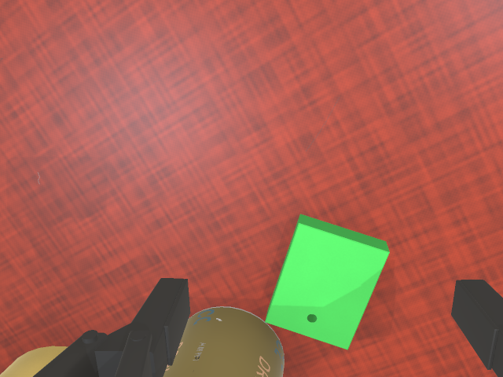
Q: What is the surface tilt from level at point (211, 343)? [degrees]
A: 90
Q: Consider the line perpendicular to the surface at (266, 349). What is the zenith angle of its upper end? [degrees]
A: 90
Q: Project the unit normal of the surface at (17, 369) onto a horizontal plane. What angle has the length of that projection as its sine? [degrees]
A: 90
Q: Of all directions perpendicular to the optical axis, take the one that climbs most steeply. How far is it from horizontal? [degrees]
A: 19
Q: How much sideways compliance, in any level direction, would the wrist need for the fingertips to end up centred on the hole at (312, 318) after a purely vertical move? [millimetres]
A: 40
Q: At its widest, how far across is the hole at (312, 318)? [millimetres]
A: 5
